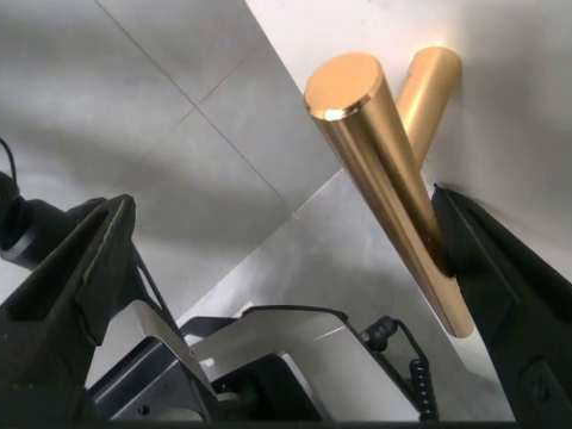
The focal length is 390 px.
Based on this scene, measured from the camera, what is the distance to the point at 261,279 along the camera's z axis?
0.939 m

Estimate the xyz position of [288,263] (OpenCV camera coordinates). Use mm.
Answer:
(5, 116, 917)

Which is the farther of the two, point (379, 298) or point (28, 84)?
point (379, 298)

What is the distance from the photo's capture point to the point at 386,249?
32.48 inches

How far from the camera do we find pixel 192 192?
2.552ft

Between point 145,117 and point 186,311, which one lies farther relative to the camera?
point 186,311

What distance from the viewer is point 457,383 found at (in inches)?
26.32

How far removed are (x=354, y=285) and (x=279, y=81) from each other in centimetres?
43.5

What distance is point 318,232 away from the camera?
908mm

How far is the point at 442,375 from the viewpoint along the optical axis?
684 millimetres

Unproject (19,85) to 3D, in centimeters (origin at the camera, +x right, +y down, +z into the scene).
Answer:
(-37.9, -18.4, 51.8)

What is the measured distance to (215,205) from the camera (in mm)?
828

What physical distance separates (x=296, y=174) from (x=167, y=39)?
0.402 m

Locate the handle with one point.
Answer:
(393, 178)

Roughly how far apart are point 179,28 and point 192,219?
15.62 inches

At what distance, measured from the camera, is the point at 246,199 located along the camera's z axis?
851 millimetres

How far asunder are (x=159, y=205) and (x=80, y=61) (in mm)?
313
